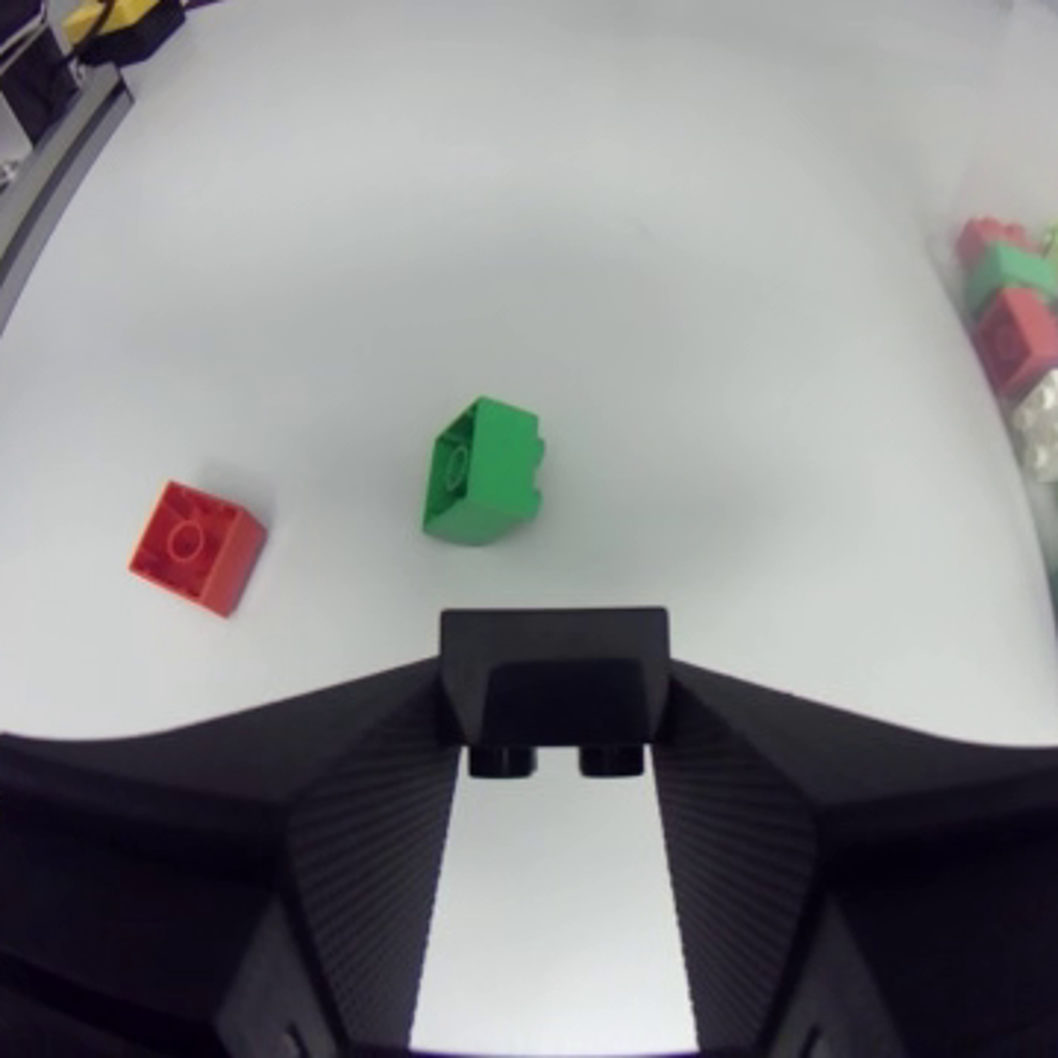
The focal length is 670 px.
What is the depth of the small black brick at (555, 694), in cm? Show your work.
Physical size ≈ 2.0 cm
Opposite edges: (555, 609), (555, 745)
Size in pixels = 745 - 609 = 136 px
Depth = focal length · physical size / size in pixels = 670 · 2.0 / 136 = 9.9 cm
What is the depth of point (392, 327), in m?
0.23
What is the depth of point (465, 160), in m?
0.28
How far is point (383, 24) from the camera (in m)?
0.34
